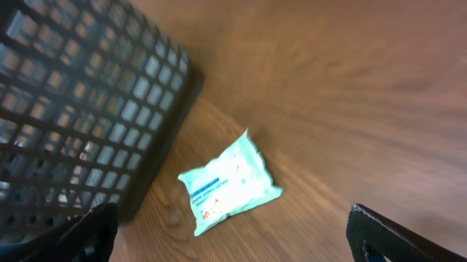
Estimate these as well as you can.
For the grey basket at (x=96, y=76) to be kept by the crop, which half of the frame should be trimmed off, right or left?
A. left
B. right
B
Where, left or right, would the grey basket at (x=96, y=76) be in a left-right mirrored copy of the picture?
A. right
B. left
A
